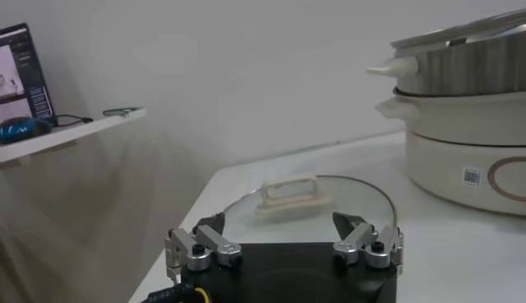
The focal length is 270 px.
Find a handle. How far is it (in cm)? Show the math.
Pixel: (399, 67)
Endpoints: (375, 67), (417, 67)
Span in pixels = 417 − 375 = 42 px
Actual span ≈ 5.5 cm
Depth = focal length × actual span / span in pixels = 270 × 5.5 / 42 = 35.4 cm
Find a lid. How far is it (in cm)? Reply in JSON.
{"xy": [298, 224], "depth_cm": 40.8}
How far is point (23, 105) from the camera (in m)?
0.69
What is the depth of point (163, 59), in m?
0.71
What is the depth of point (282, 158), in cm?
72.1
